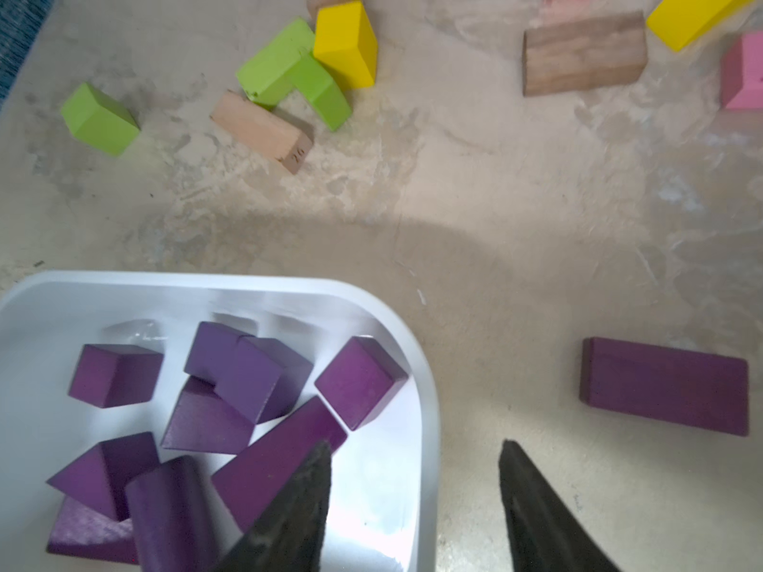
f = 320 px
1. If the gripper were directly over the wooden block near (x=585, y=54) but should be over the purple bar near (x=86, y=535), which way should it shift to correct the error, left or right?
left
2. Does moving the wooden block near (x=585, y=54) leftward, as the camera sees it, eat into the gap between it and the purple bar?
yes
